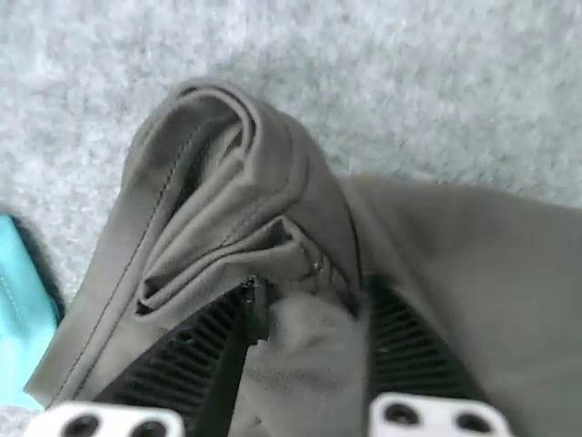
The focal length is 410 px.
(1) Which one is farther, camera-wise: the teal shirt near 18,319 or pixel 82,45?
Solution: the teal shirt near 18,319
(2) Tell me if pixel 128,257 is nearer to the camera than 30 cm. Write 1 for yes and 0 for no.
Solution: 1
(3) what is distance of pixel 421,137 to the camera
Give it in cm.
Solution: 12.9 cm
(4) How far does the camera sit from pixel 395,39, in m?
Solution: 0.118 m
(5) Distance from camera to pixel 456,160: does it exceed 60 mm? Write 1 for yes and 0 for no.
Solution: 1
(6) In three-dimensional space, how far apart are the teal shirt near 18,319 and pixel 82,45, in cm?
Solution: 9.5 cm
